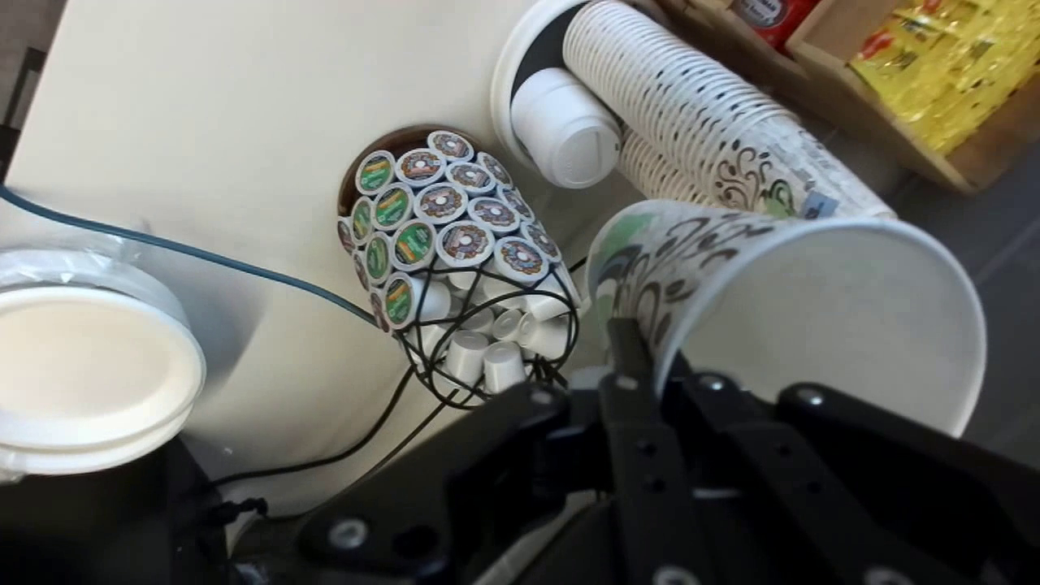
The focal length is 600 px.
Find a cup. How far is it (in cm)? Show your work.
Pixel: (804, 301)
Edges: (587, 283), (986, 336)
Size in pixels = sqrt((986 - 587)^2 + (336 - 283)^2) = 403 px
Actual size ≈ 11.2 cm
Distance = focal length * actual size / size in pixels = 600 * 11.2 / 403 = 16.7 cm
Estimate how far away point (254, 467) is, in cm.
89.5
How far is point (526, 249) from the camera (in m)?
0.515
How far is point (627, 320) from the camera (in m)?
0.164
